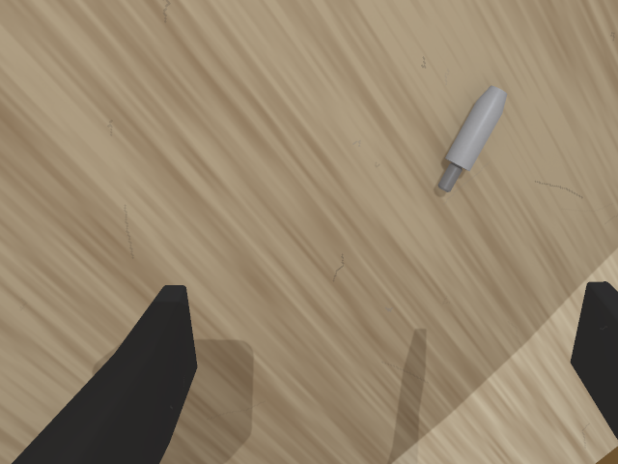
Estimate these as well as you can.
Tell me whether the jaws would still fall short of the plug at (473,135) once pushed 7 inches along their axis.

nope

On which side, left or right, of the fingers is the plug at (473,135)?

right

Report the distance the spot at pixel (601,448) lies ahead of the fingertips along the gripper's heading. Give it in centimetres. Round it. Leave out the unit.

11

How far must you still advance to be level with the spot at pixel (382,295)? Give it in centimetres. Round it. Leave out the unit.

10

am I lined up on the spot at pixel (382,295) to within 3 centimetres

nope

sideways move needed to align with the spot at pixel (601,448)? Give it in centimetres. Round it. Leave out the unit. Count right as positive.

12

